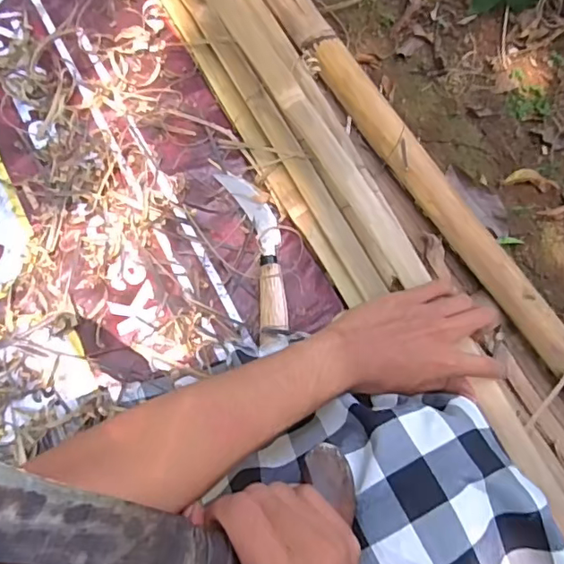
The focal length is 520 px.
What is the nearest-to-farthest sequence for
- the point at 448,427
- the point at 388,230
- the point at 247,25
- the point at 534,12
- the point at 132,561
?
the point at 132,561, the point at 448,427, the point at 388,230, the point at 247,25, the point at 534,12

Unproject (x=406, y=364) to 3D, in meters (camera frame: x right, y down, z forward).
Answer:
(0.098, 0.065, 0.419)

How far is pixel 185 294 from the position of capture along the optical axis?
511 mm

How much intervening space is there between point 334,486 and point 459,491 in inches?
3.27

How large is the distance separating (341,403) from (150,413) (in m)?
0.16

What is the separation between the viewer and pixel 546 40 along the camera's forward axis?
3.847 ft

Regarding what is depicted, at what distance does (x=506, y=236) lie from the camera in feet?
3.42

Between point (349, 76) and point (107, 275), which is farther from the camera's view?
point (349, 76)

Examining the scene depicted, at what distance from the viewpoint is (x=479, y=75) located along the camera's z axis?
1.13 metres

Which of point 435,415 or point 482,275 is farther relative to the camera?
point 482,275

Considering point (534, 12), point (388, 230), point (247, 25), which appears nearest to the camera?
point (388, 230)

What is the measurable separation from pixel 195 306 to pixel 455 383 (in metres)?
0.25

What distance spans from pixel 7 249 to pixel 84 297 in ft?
0.33

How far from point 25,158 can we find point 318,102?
0.33 metres

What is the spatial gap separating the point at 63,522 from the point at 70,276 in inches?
13.54

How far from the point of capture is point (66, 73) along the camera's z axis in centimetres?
57.0

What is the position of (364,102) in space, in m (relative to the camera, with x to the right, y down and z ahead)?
(0.093, -0.202, 0.576)

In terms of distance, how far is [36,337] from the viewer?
1.637ft

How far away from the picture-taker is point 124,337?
1.626 feet

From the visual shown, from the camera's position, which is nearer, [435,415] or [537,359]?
[435,415]

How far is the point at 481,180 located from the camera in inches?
41.72

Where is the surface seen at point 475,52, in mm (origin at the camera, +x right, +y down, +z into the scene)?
(429, -509, 1136)

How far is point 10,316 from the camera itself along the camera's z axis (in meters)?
0.50
